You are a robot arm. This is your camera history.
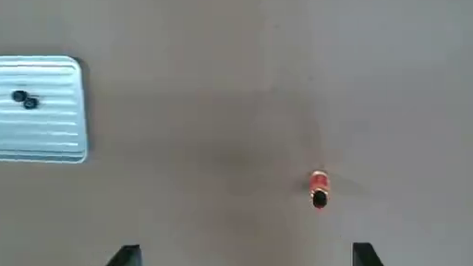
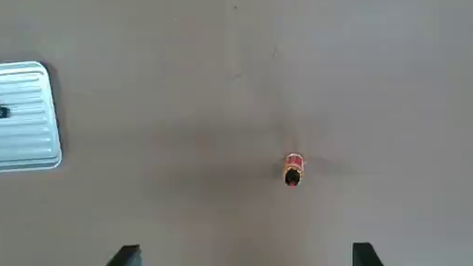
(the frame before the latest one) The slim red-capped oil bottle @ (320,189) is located 43.0 cm from the end effector's fingertips.
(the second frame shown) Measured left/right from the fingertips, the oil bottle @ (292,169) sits 4.2 cm right.
